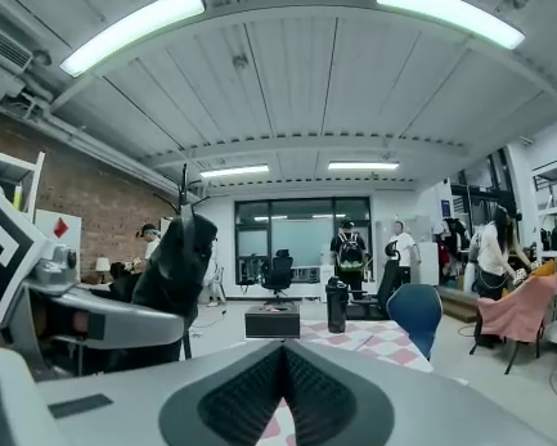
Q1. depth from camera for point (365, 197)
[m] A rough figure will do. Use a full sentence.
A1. The distance from the camera to point (365, 197) is 4.35 meters.

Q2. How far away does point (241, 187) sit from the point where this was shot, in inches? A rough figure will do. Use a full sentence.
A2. The depth of point (241, 187) is 186 inches.

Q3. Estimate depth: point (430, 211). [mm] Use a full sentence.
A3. The range from the camera to point (430, 211) is 3905 millimeters.

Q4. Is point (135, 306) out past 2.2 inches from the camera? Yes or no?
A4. yes

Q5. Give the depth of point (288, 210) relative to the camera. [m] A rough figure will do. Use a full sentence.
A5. The depth of point (288, 210) is 4.53 meters.

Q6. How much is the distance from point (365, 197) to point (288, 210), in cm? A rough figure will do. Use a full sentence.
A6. distance from point (365, 197) to point (288, 210) is roughly 185 centimeters

